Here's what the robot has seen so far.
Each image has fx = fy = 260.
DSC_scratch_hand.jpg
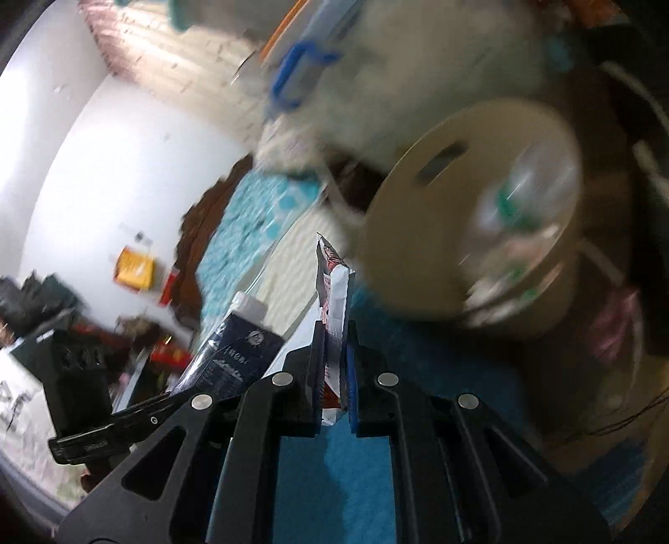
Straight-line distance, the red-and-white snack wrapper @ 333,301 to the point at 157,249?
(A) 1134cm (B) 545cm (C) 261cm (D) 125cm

(C)

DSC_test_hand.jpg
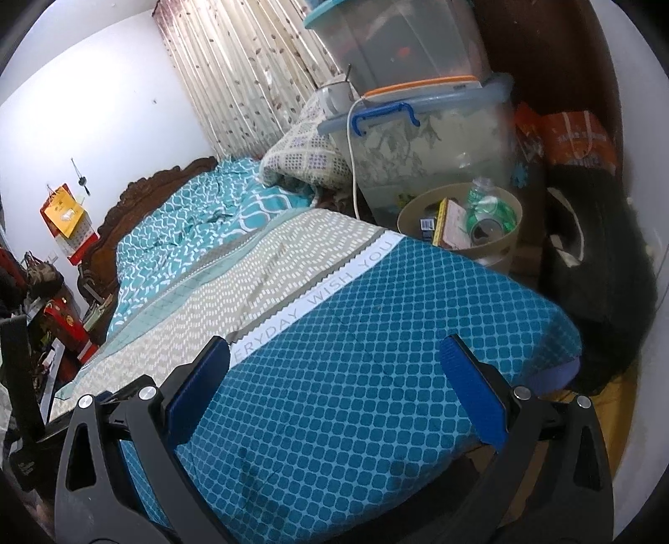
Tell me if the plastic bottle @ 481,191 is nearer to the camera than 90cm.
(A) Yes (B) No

(A)

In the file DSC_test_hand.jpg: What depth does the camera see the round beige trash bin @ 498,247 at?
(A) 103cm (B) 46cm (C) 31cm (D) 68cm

(C)

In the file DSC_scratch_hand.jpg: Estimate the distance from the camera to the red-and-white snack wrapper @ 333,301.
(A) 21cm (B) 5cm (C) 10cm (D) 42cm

(C)

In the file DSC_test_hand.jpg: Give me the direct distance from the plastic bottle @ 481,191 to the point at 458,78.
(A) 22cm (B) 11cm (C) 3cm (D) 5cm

(A)

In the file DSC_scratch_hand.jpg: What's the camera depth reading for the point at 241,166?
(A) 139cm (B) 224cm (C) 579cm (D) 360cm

(B)

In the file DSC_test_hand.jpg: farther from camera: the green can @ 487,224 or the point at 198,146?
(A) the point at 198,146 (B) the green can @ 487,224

(A)

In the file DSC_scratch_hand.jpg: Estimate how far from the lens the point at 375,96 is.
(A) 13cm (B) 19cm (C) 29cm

(C)

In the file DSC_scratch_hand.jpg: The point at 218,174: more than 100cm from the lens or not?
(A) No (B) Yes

(B)

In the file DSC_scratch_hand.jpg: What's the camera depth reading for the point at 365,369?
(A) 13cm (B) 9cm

(B)

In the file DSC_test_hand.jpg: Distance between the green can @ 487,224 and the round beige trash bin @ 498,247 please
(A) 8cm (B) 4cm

(B)

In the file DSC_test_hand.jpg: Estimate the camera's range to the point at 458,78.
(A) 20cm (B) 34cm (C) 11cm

(B)

